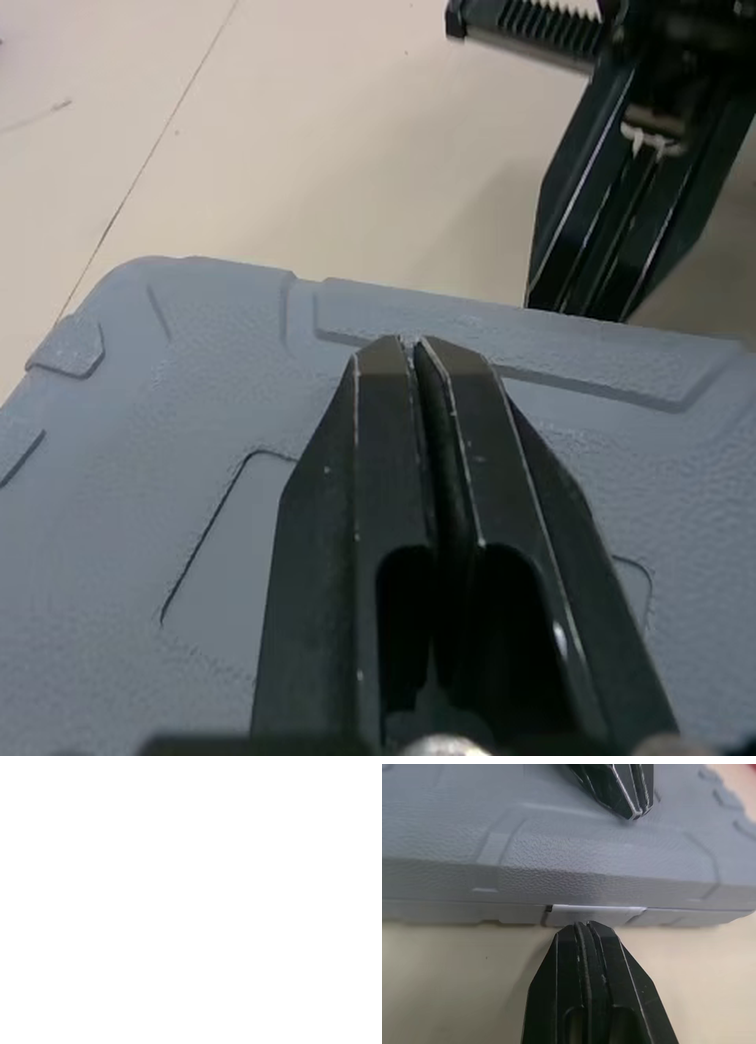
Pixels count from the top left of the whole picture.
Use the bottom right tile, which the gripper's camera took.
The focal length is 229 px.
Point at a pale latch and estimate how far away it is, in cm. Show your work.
Pixel: (589, 914)
Edges: (544, 915), (636, 915)
Apparent size = 636 − 544 = 92 px
Physical size ≈ 4.2 cm
Depth = focal length × physical size / apparent size = 229 × 4.2 / 92 = 10.5 cm
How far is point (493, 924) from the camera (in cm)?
10.5
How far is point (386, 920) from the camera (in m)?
0.093
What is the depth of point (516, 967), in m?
0.098
